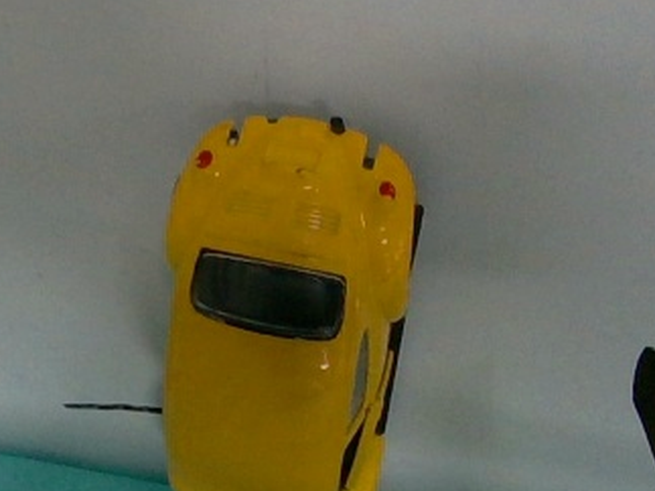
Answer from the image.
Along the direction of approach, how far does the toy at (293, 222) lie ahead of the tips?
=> about 36 mm
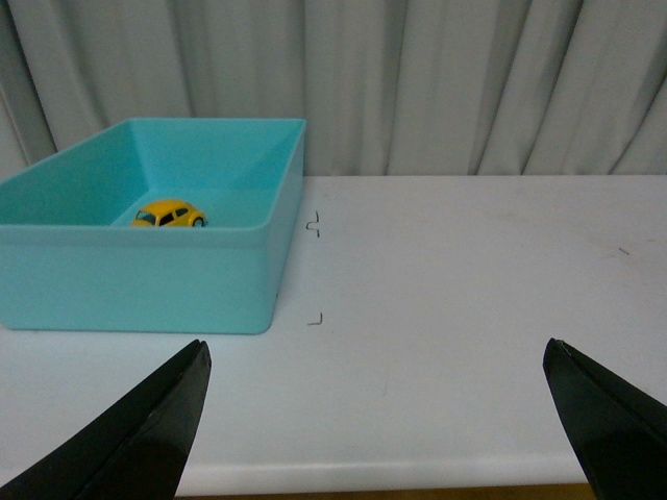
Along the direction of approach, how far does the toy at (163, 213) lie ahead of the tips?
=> about 362 mm
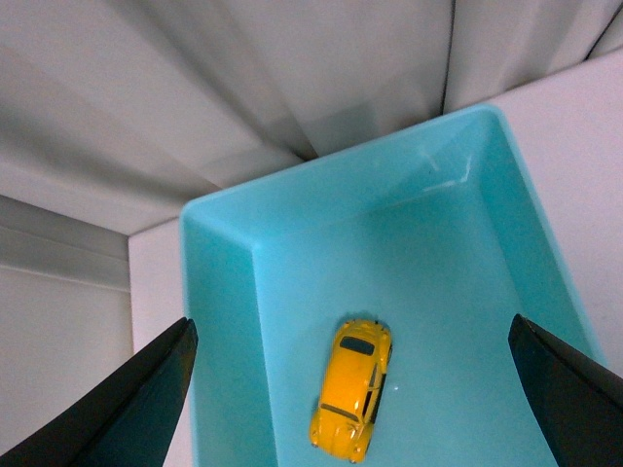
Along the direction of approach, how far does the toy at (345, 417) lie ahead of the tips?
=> about 104 mm
